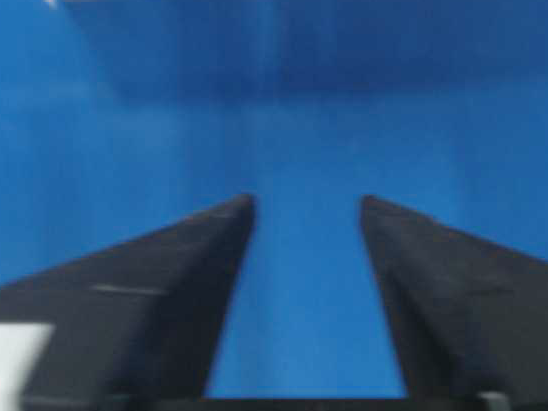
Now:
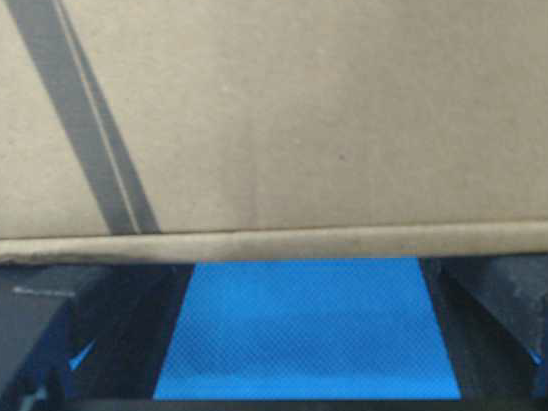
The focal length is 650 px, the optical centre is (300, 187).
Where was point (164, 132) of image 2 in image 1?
out of view
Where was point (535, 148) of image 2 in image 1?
out of view
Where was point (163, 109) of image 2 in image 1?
out of view
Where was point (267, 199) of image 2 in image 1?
out of view
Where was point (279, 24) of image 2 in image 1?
out of view
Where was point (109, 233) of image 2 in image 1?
out of view
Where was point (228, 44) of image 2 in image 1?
out of view
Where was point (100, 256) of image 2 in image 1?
out of view
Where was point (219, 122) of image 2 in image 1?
out of view
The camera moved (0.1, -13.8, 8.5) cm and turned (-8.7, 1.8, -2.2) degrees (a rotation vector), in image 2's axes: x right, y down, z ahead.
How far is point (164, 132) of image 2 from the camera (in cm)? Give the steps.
In image 1: out of view, so can't triangulate
Depth by eye: about 9.1 cm
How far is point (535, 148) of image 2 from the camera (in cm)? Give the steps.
In image 1: out of view, so can't triangulate
Depth by eye: about 9.3 cm
